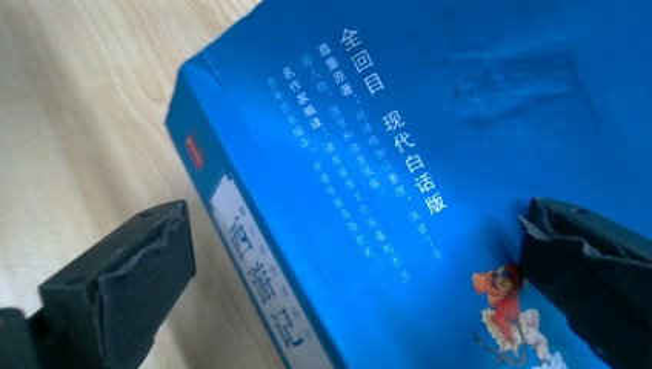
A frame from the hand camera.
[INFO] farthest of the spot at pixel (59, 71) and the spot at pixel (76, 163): The spot at pixel (59, 71)
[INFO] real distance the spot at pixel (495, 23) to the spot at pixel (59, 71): 17.6 cm
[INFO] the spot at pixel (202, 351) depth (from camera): 11.0 cm
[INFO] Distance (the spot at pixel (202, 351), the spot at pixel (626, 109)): 14.2 cm
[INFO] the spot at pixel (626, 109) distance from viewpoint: 8.5 cm
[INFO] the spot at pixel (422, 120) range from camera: 9.1 cm
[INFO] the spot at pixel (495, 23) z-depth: 8.6 cm
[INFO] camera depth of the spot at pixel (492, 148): 9.1 cm
